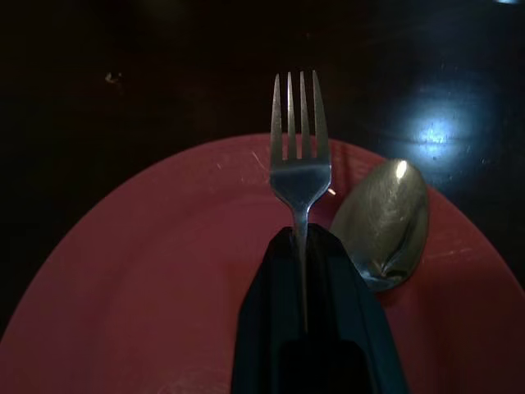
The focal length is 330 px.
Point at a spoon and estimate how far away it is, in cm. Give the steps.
Pixel: (384, 221)
Edges: (360, 180), (418, 264)
Size in the image = √((418 − 360)² + (264 − 180)²) = 102 px
True size ≈ 3.9 cm
Depth = focal length × true size ÷ size in the image = 330 × 3.9 ÷ 102 = 12.6 cm
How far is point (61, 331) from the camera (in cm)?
13.0
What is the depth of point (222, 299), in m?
0.142
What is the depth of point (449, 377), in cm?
11.4
